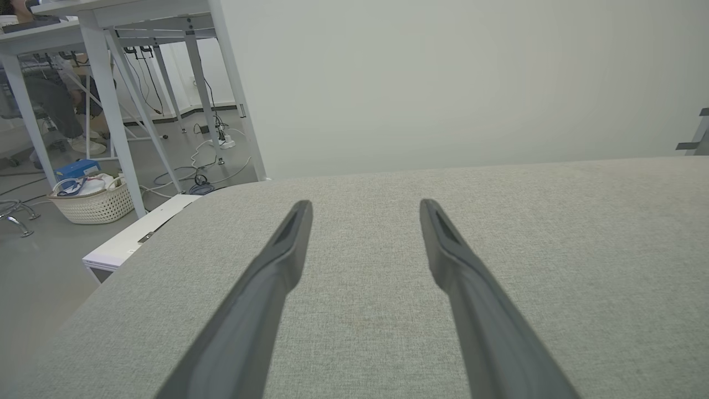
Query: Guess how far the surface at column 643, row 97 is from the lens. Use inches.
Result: Around 24.3in.
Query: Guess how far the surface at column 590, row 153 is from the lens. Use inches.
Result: Around 27.4in.
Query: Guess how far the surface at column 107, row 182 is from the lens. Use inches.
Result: Around 46.6in.
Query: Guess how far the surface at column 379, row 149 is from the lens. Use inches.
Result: Around 28.6in.
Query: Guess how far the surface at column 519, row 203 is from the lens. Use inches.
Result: Around 13.9in.
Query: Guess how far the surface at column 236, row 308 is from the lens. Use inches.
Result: Around 2.4in.
